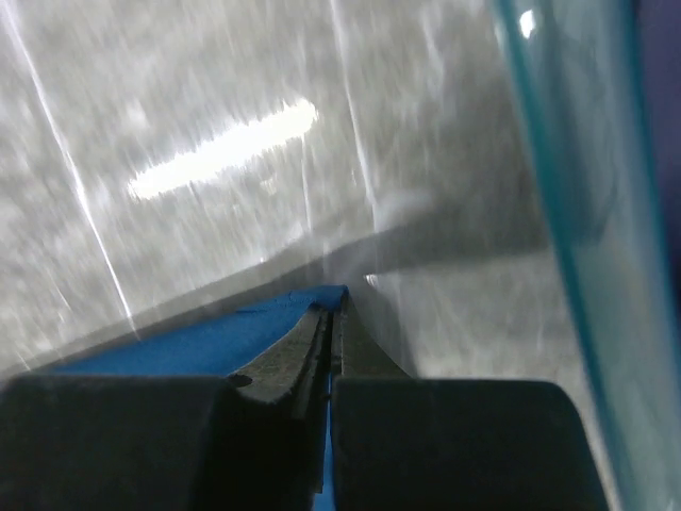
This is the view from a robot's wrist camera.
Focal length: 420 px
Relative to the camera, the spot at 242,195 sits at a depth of 157 millimetres.
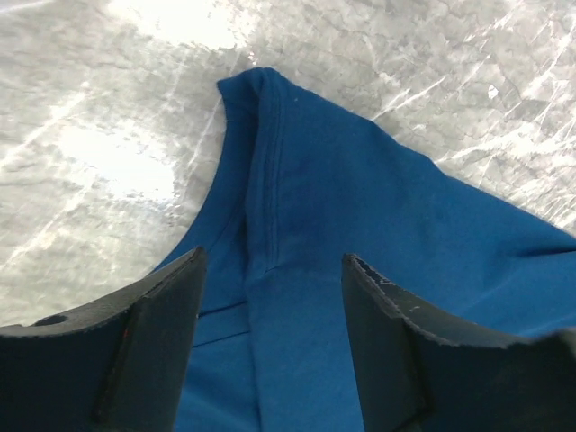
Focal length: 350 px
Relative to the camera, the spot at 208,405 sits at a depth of 250 millimetres.
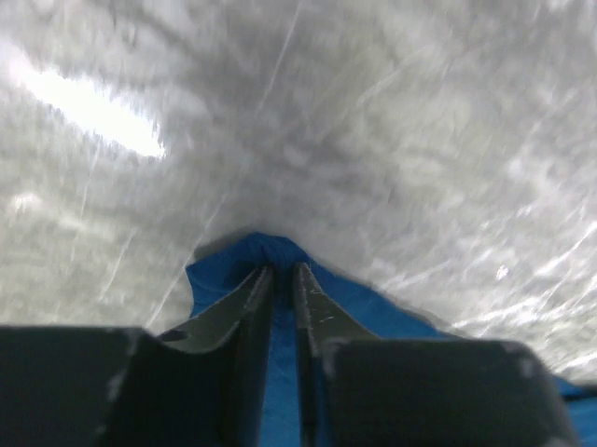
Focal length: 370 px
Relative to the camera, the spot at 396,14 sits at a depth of 113 millimetres.
